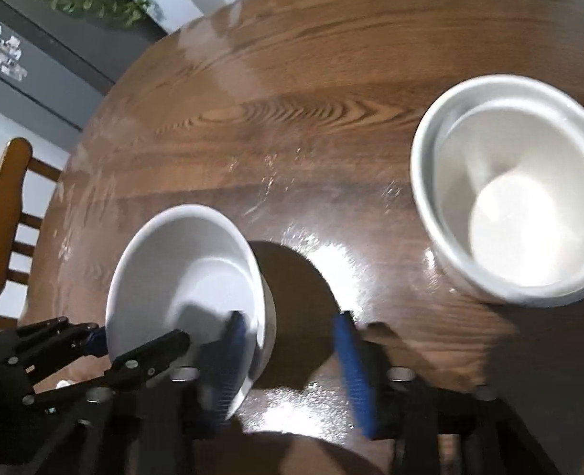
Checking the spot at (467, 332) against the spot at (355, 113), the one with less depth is the spot at (467, 332).
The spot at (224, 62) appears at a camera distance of 27.2 cm.
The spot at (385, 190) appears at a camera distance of 15.6 cm.
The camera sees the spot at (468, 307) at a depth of 12.0 cm.
